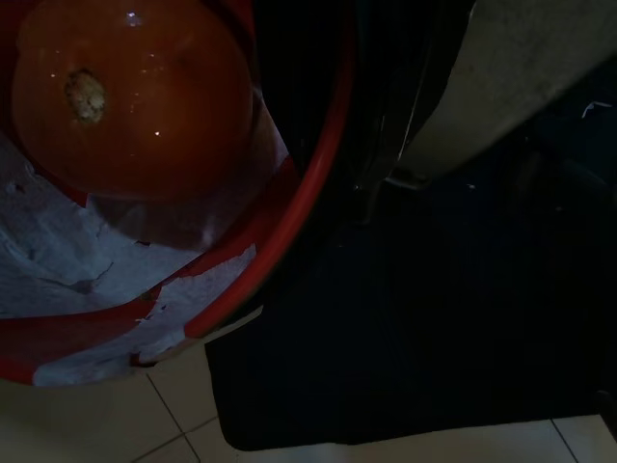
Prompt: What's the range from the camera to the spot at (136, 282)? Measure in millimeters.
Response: 127

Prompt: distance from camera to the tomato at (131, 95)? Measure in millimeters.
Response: 90

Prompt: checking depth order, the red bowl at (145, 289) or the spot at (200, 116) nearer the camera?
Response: spot at (200, 116)

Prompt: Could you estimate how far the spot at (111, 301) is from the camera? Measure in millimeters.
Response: 122

